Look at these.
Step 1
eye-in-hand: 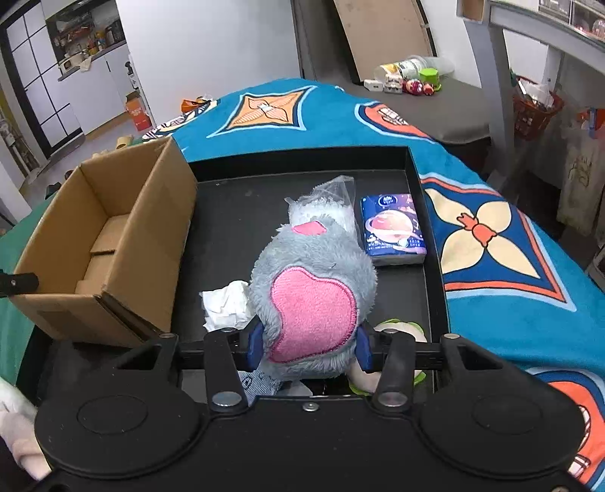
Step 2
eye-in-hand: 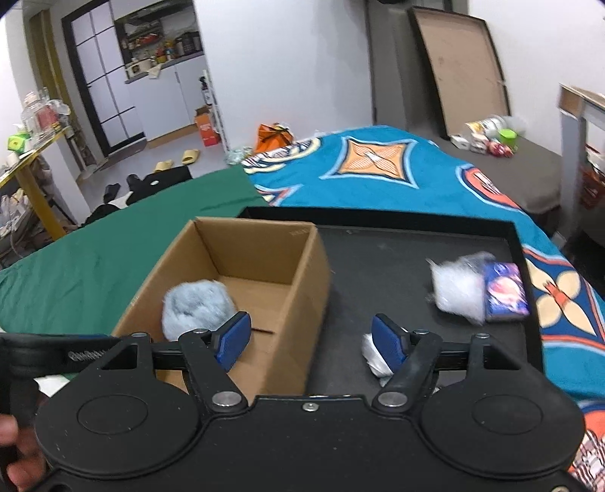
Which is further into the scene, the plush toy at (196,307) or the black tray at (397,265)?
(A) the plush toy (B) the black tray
B

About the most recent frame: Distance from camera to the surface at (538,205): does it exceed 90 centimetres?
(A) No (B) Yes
A

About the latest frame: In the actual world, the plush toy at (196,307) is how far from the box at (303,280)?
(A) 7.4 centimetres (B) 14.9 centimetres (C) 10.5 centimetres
C

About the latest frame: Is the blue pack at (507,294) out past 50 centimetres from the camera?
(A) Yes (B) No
B

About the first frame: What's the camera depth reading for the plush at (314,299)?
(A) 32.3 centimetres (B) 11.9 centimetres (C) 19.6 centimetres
B

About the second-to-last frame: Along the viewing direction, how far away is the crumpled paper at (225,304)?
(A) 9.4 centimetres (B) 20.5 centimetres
B

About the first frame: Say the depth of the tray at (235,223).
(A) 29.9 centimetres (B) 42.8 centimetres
A

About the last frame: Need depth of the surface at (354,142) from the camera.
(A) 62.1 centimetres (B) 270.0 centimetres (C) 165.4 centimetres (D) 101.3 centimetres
A

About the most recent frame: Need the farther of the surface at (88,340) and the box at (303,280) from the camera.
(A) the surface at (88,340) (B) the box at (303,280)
B

